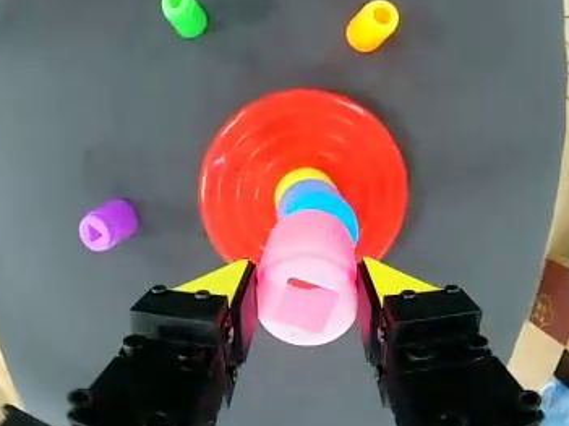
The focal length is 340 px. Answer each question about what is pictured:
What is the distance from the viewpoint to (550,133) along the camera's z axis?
0.898ft

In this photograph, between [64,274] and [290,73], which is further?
[64,274]

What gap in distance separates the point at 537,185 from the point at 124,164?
1.335 ft

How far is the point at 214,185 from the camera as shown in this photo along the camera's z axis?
0.882 ft

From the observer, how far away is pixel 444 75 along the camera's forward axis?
0.265 m

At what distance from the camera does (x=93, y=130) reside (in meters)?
0.279

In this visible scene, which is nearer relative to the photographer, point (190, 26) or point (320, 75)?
point (190, 26)

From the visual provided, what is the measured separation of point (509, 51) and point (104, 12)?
0.401 m

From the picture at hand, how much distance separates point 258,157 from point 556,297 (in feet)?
4.528

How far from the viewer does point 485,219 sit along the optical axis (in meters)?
0.295

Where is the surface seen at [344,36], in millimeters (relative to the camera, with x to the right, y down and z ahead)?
(49, -148, 258)

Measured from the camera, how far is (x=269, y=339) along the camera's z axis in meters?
0.323

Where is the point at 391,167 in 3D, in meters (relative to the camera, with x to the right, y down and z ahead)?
(0.086, -0.035, 0.265)

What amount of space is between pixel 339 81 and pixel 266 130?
7.6 cm

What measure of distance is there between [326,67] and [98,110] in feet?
0.697

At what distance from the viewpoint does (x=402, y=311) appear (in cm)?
9.1

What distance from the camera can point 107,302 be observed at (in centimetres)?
32.1

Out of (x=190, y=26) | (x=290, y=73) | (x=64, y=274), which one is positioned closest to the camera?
(x=190, y=26)

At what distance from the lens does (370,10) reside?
0.683 ft

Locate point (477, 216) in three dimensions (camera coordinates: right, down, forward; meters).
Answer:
(0.183, 0.010, 0.294)

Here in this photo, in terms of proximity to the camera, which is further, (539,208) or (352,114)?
(539,208)

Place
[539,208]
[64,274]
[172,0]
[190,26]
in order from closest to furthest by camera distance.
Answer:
[172,0]
[190,26]
[539,208]
[64,274]

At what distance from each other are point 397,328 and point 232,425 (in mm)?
372
